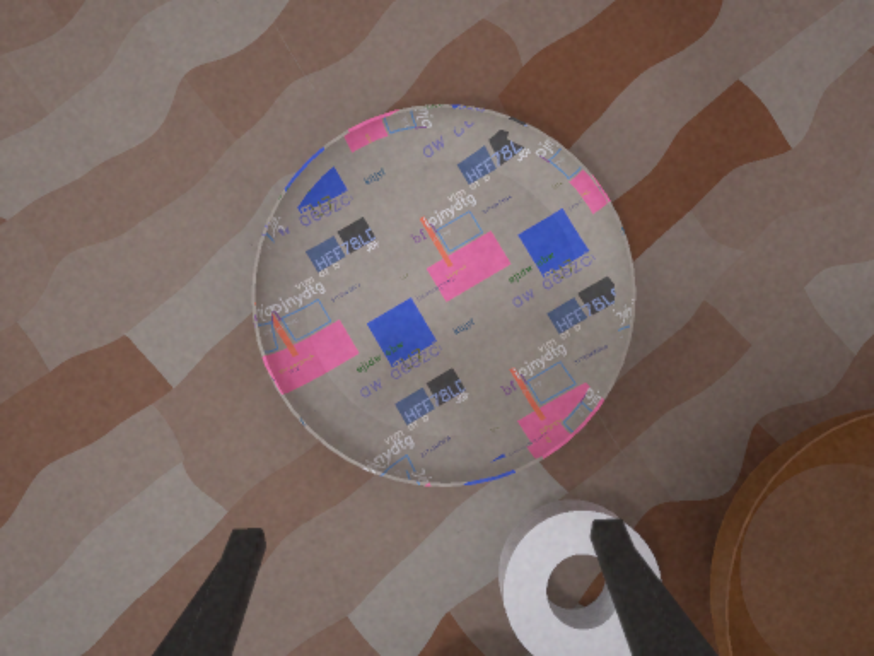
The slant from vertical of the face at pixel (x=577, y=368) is 62 deg.
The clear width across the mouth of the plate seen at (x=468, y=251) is 16.6 cm.
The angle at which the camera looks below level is 87 deg.
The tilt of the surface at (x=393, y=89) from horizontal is 0 deg.
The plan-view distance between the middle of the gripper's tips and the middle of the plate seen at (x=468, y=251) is 7.4 cm.
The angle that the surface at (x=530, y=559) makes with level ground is 0 deg.
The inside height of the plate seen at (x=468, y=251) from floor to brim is 1.9 cm.
